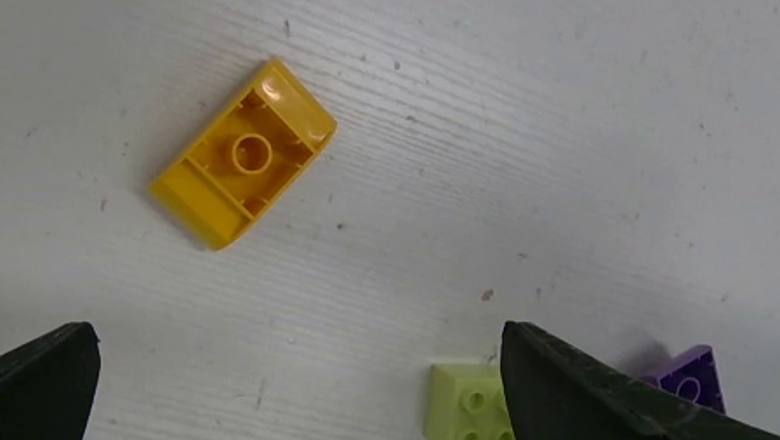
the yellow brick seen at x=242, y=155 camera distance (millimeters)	225
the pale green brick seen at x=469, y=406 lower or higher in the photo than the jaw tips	lower
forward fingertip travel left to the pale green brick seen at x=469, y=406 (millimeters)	40
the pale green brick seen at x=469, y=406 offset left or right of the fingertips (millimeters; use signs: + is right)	63
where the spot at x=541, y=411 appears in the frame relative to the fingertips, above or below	below
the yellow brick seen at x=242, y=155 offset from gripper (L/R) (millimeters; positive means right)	-20
